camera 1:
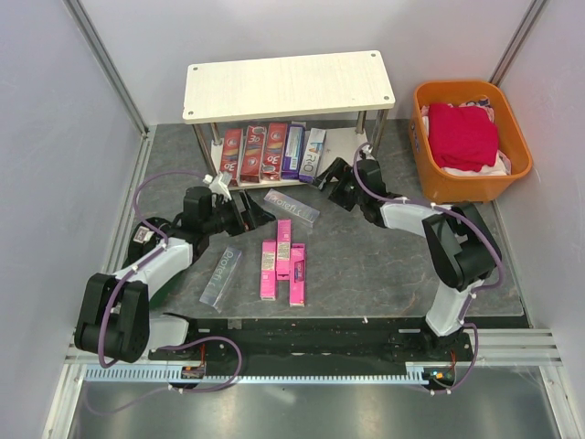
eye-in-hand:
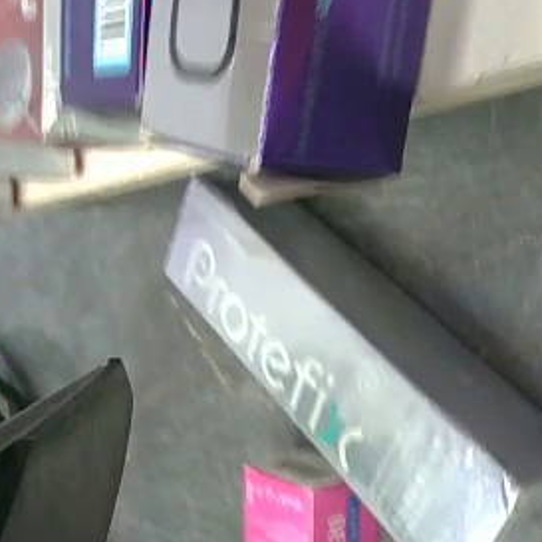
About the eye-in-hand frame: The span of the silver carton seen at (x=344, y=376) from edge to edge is 5.5 cm.
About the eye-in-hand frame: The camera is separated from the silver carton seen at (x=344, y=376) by 23.3 cm.
